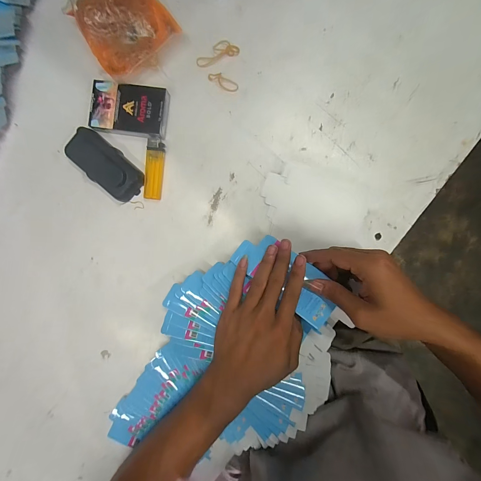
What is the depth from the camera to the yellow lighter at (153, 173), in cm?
33.6
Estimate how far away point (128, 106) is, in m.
0.32
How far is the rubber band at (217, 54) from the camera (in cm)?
33.2
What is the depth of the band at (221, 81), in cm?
33.0
